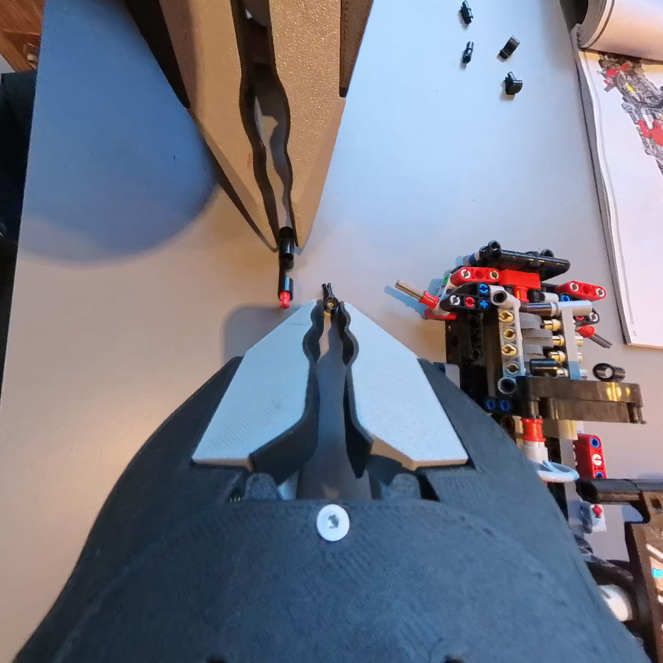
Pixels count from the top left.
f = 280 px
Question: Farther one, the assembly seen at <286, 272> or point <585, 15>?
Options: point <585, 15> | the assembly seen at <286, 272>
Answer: point <585, 15>

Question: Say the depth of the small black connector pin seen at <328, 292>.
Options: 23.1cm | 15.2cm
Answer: 15.2cm

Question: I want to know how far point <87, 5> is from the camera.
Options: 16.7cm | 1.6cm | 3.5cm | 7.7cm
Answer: 16.7cm

